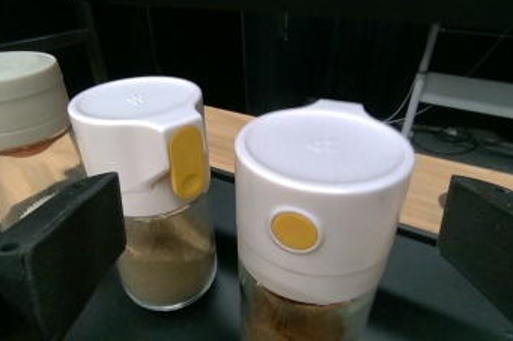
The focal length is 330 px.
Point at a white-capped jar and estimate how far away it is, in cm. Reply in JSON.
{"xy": [134, 114], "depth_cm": 13.1}
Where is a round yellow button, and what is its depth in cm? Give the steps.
Pixel: (294, 230)
Opposite edges: (278, 214), (311, 247)
Size in pixels = sqrt((311 - 278)^2 + (247 - 214)^2) = 47 px
Actual size ≈ 1.4 cm
Distance from the camera = focal length * actual size / size in pixels = 330 * 1.4 / 47 = 9.8 cm
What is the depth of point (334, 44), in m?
1.827
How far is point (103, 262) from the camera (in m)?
0.082
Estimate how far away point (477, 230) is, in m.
0.077
